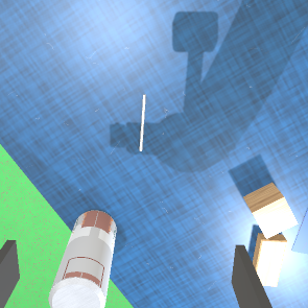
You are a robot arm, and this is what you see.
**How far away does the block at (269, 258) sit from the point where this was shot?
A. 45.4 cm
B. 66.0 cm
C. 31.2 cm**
A.

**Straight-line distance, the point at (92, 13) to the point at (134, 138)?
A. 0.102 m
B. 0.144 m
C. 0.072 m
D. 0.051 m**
B.

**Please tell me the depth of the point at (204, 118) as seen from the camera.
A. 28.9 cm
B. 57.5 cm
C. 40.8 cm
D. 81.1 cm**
C.

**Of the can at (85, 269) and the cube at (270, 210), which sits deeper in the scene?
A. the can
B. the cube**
B.

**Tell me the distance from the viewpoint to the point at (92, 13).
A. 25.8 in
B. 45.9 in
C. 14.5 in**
C.

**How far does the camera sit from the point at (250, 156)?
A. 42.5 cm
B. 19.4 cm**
A.

